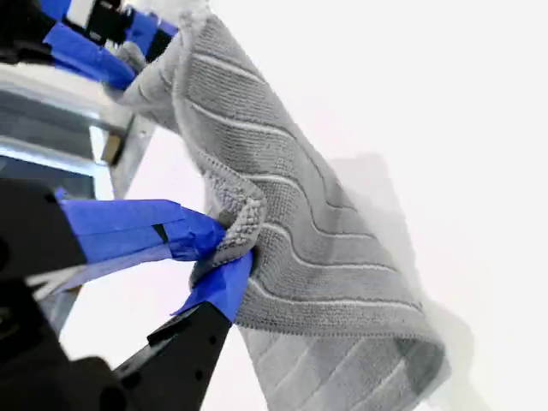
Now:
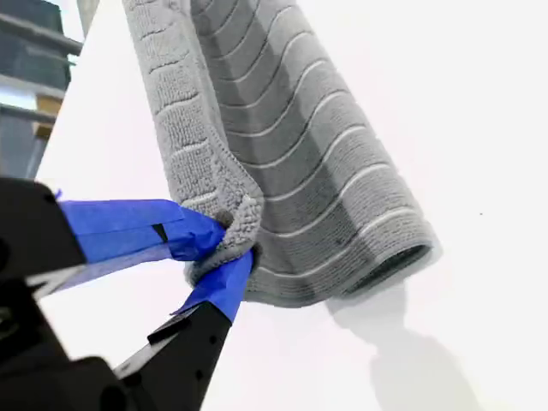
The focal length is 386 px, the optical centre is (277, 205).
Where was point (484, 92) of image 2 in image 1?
[429, 291]
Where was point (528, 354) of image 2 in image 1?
out of view
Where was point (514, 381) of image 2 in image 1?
out of view
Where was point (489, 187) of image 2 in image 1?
[446, 375]
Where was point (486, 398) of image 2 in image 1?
out of view
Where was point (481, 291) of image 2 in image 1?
out of view
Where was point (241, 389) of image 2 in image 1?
out of view
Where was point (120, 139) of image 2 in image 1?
[144, 310]
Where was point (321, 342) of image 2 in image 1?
out of view
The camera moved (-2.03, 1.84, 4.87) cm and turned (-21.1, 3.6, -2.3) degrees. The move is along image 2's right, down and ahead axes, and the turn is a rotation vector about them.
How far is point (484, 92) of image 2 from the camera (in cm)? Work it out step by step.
In image 1: (429, 291)
Lens distortion: small
With the camera's turn undone = (429, 291) rotated by (21.1, -3.6, 2.3) degrees = (399, 152)
Shift in x = 399 − 484 = -85 px
Pixels from centre = 399 − 277 = 122 px
Depth = (focal length × move right − pixels from centre × move ahead) / shift = (386 × (-2.03) − 122 × 4.87) / (-85) = (-783.58 − 594.14) / (-85) = -1377.72 / (-85) = 16.2 cm
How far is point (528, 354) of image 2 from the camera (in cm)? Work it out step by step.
In image 1: out of view, so can't triangulate
Depth by eye ≈ 14.9 cm
